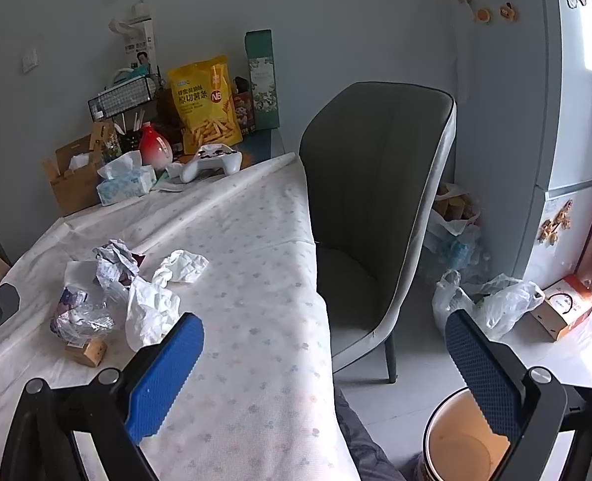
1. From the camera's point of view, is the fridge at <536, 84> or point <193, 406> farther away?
The fridge at <536, 84>
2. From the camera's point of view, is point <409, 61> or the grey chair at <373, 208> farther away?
Point <409, 61>
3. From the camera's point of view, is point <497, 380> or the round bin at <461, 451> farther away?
The round bin at <461, 451>
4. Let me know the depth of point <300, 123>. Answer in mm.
1075 mm
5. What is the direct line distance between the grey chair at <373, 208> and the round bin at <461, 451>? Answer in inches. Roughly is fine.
26 in
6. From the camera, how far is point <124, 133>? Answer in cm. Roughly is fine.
88 cm
